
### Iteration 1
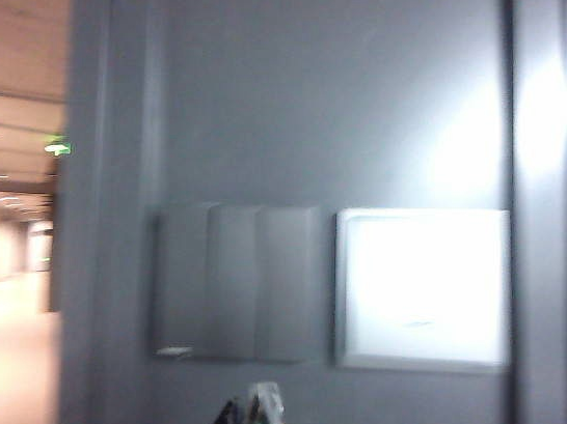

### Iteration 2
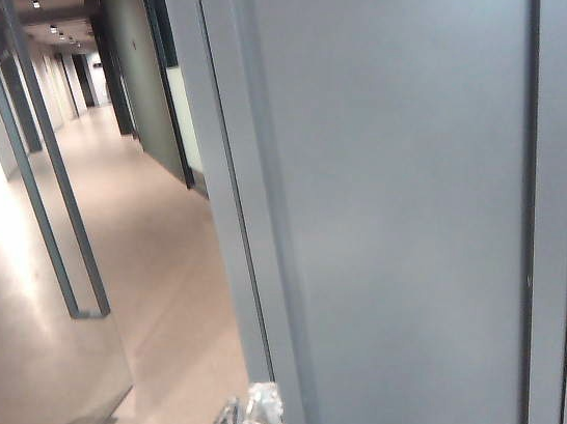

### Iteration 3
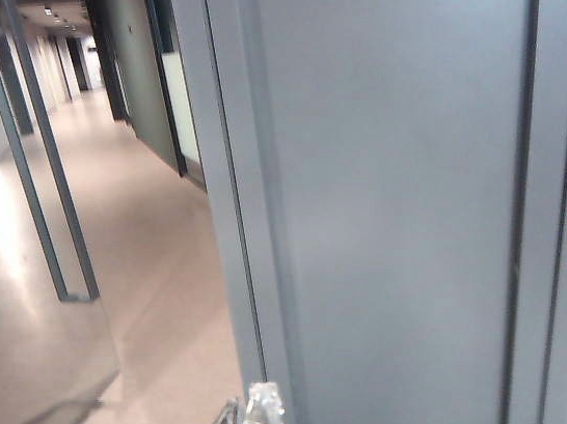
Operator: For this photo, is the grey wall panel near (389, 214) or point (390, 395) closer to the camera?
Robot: the grey wall panel near (389, 214)
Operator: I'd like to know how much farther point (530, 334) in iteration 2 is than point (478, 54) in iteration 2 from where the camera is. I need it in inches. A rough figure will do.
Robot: ~2 inches
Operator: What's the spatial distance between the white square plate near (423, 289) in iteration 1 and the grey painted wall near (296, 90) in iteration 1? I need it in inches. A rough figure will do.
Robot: ~6 inches
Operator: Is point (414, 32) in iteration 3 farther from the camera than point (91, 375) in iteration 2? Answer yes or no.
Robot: no
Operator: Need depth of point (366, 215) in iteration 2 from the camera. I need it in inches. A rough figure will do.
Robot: ~15 inches
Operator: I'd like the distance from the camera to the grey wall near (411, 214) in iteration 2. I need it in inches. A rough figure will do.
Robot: ~15 inches
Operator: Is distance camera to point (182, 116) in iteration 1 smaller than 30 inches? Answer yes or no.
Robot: yes
